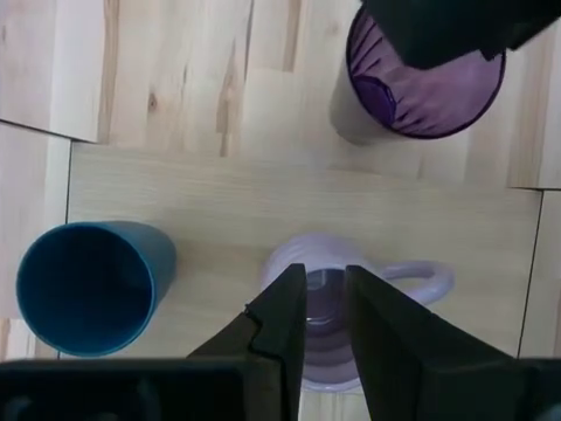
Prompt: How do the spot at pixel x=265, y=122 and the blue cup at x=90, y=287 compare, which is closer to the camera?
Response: blue cup at x=90, y=287

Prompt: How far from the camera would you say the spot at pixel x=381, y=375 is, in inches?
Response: 2.9

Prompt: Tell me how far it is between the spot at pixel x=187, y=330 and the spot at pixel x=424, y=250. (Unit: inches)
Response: 8.6

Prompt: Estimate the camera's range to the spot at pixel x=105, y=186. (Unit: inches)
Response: 12.5

